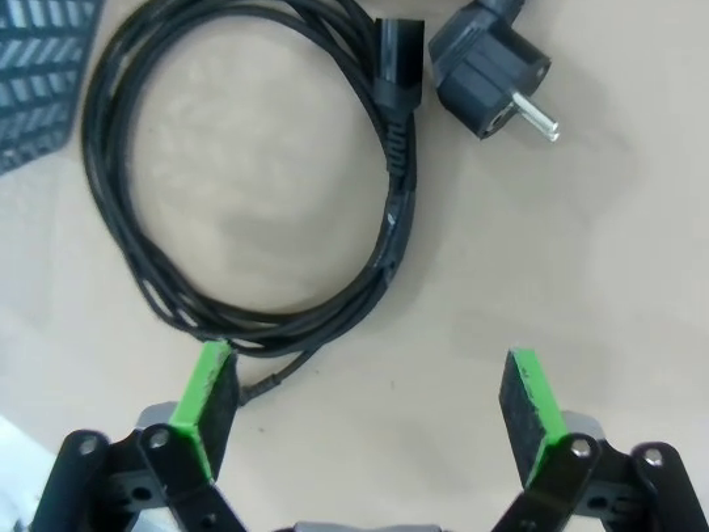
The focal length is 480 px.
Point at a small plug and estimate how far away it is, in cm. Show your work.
Position in the image: (490, 70)
Edge pixels: (432, 61), (538, 49)
Size in the image = √((538 − 432)² + (61 − 49)²) = 107 px
Physical size ≈ 3.5 cm
Depth = focal length × physical size / size in the image = 480 × 3.5 / 107 = 15.7 cm
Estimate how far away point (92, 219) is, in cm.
20.6
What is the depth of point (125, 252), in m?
0.20
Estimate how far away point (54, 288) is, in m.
0.22
